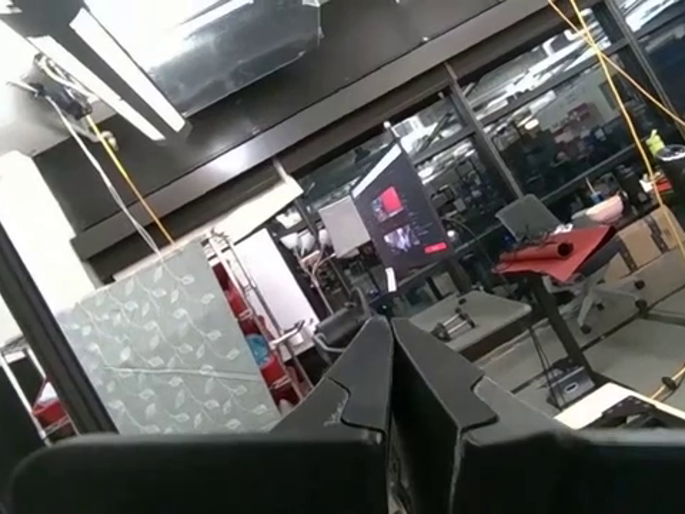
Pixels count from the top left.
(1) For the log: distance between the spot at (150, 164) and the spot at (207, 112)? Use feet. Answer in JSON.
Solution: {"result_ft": 1.9}
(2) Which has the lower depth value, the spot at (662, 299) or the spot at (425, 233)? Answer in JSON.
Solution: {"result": "spot at (425, 233)"}
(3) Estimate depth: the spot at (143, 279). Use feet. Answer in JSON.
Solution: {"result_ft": 7.4}
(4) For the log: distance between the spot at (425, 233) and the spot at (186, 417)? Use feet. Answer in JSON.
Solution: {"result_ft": 5.3}
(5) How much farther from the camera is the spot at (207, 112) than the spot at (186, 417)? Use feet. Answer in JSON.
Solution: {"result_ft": 4.4}
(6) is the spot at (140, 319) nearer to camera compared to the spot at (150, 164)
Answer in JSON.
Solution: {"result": true}
